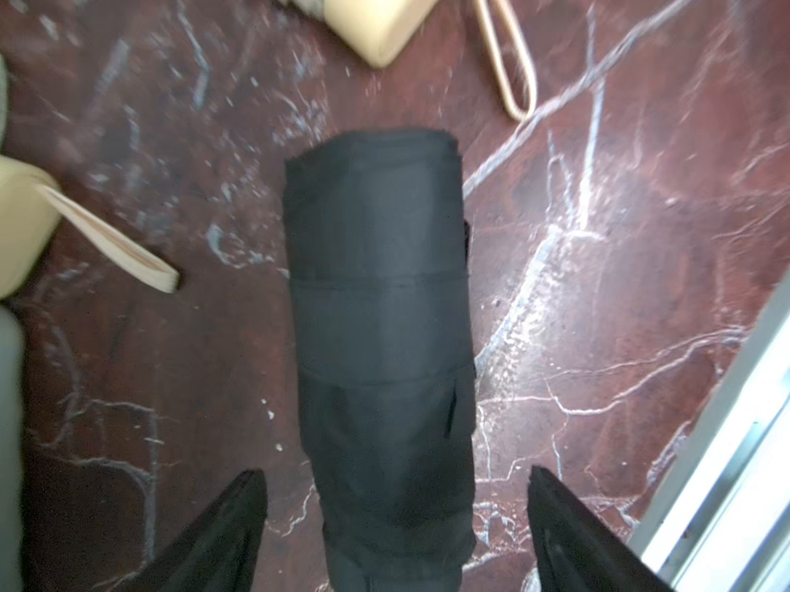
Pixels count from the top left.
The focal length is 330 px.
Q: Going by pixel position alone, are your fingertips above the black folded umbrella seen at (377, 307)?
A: no
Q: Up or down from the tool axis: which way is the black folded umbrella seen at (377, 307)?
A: up
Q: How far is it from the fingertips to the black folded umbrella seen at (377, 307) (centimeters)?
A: roughly 5 cm
